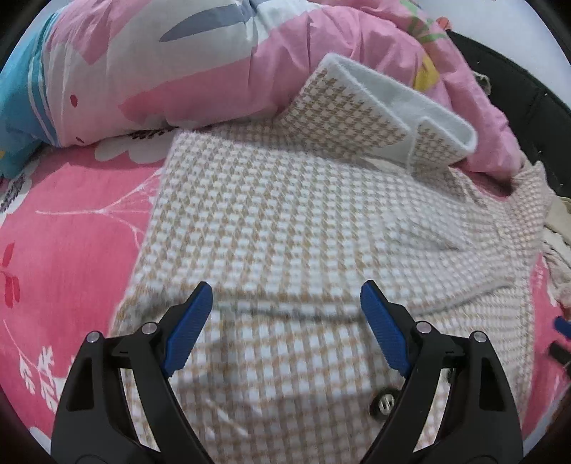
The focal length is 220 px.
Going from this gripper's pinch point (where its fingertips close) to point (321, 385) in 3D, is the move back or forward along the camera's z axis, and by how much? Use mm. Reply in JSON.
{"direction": "back", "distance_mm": 20}

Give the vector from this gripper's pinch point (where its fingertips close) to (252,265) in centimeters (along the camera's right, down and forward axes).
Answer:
(-2.3, -0.9, 2.1)

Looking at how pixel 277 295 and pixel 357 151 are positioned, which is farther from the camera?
pixel 357 151

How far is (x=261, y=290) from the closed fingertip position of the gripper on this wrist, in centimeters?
2.0

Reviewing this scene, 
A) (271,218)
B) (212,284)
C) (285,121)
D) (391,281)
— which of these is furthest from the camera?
(285,121)

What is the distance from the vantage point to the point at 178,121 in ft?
0.821

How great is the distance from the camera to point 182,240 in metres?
0.150

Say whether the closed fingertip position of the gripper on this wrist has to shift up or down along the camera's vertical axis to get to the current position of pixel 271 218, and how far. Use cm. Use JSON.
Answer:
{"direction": "up", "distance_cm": 4.3}

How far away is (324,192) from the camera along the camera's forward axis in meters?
0.212

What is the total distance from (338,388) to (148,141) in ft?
1.211

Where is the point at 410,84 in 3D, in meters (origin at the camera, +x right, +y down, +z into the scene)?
(0.165, -0.192, 0.211)

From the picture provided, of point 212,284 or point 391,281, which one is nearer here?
point 212,284

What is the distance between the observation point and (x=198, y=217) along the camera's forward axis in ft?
0.549

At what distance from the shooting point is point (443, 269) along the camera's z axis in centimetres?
17.2

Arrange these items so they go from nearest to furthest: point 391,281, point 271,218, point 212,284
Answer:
point 212,284
point 391,281
point 271,218

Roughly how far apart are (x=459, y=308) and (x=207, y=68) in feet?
1.141

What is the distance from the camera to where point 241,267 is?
149 millimetres

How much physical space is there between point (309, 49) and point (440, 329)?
30.5 cm

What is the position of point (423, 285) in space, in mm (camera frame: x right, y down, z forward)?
(118, 49, 158)

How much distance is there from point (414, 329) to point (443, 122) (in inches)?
10.09

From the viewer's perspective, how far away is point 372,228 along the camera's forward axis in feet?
0.626

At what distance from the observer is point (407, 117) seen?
198 mm

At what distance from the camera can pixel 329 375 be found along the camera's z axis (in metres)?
0.114

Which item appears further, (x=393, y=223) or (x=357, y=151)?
(x=357, y=151)

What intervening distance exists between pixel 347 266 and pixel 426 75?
0.290 m

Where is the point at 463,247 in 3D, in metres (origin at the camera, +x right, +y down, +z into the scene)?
(0.209, 0.023, 0.196)

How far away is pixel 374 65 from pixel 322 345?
1.010 ft
